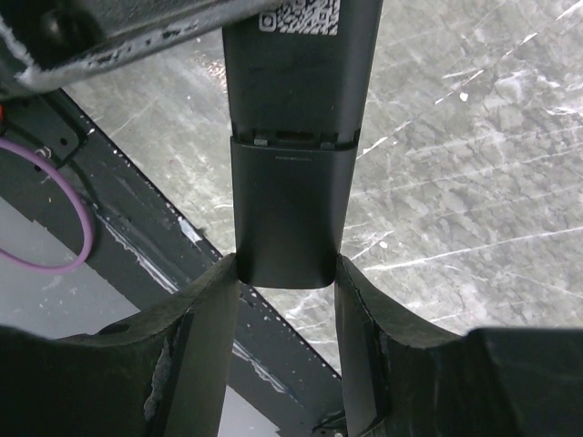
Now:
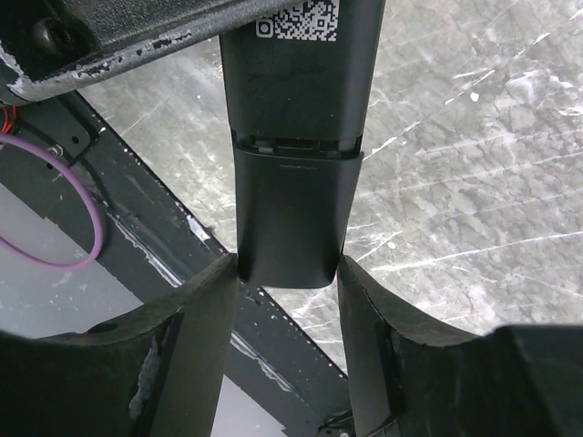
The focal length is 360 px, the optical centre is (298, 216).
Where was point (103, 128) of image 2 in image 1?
[92, 130]
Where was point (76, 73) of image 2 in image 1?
moved
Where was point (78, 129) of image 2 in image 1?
[67, 131]
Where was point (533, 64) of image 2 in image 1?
[521, 64]
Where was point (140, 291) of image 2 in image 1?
[132, 294]
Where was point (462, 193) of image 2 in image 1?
[452, 192]
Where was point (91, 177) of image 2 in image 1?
[80, 179]
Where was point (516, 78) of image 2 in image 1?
[504, 78]
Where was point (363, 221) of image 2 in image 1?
[354, 221]
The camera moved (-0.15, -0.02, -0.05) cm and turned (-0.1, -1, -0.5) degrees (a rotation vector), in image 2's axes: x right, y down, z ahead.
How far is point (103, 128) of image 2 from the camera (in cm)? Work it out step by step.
Same point in image 1: (92, 130)
Lens distortion: small
Corrected for the turn = (92, 130) rotated by (0.1, 1, 0.5) degrees = (101, 128)
Disparity in x = 101 - 103 = -2 px, too small to triangulate
Depth: about 31.2 cm
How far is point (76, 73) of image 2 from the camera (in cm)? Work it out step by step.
Same point in image 1: it moved, so can't triangulate
Depth: about 7.0 cm
